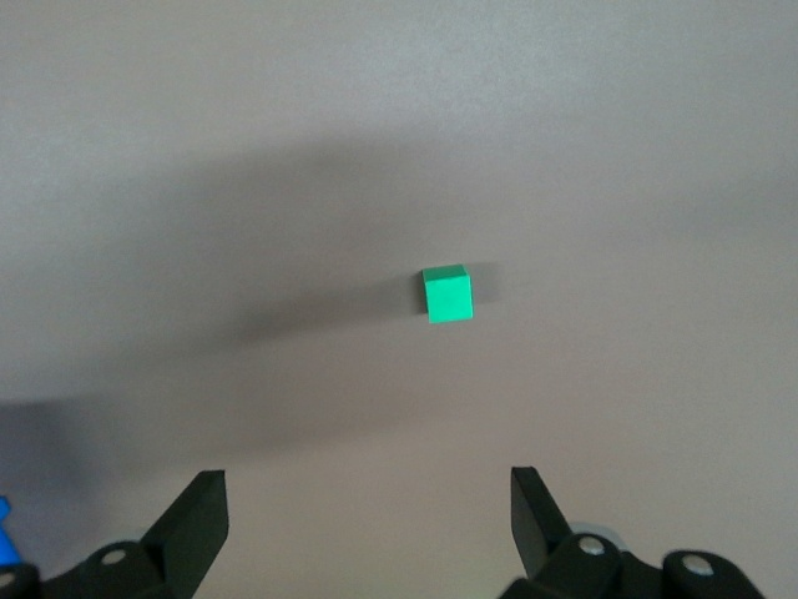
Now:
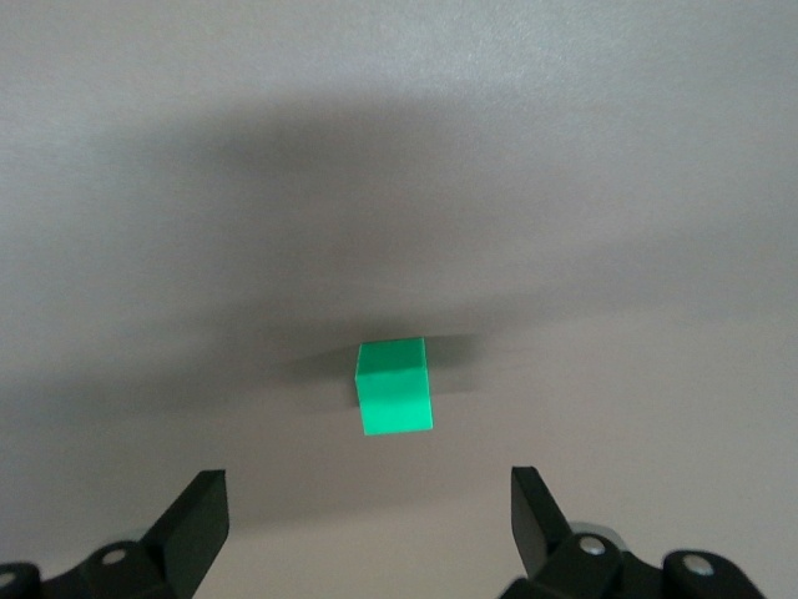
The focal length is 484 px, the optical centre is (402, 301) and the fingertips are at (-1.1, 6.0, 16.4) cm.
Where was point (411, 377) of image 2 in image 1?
[460, 282]
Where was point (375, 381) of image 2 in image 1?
[437, 285]
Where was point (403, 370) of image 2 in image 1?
[454, 277]
